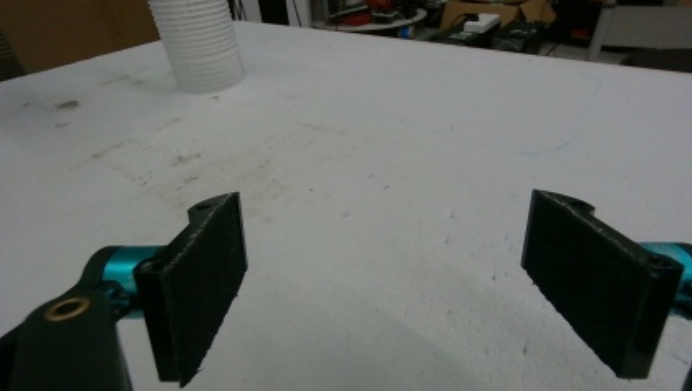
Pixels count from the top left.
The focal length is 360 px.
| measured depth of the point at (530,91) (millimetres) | 305 |
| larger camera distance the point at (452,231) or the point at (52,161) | point at (52,161) |
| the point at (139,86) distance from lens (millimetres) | 393 |
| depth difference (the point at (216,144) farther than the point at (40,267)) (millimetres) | 90 |
